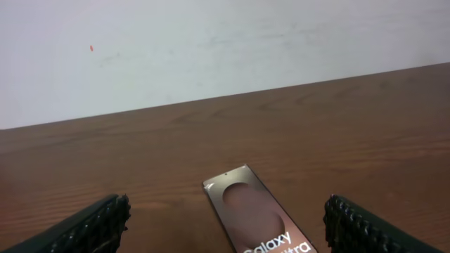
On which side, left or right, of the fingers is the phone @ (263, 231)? Right.
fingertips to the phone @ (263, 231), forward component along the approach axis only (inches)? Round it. 4 in.
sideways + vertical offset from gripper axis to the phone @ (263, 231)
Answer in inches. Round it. Right by 2 in; down by 6 in.
